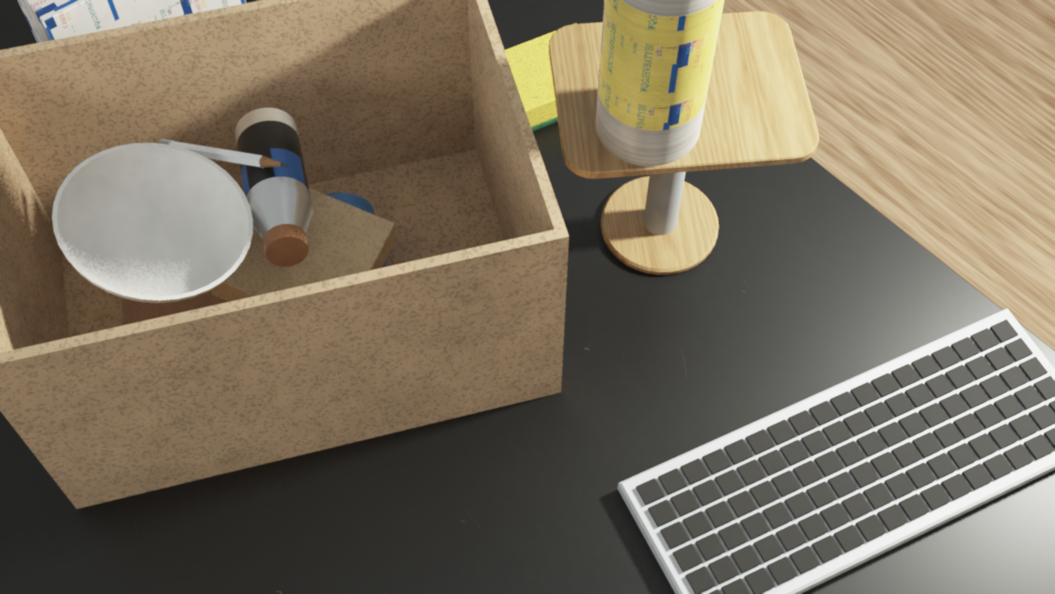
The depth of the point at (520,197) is 94.9 centimeters.
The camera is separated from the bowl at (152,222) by 91.9 centimeters.
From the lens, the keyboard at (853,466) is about 97.2 centimeters away.
